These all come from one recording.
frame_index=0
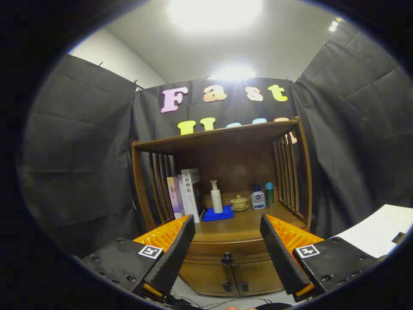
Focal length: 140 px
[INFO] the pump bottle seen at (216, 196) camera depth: 61.7 centimeters
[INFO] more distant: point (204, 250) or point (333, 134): point (333, 134)
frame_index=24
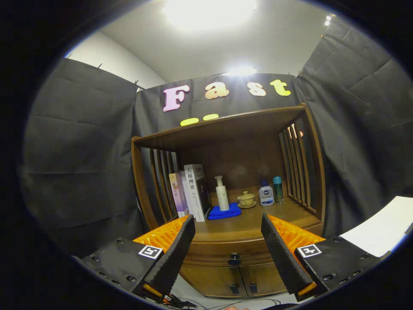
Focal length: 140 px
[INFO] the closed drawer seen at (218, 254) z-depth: 31.9 centimeters
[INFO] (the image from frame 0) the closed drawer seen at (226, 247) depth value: 34.2 centimeters
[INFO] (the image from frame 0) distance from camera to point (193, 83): 143.4 centimeters
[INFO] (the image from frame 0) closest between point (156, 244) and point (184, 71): point (156, 244)
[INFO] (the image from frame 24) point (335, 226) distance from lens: 62.4 centimeters
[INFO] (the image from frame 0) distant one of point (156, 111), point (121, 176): point (156, 111)
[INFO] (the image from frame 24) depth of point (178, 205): 52.0 centimeters
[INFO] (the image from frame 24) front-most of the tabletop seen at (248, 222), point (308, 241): point (308, 241)
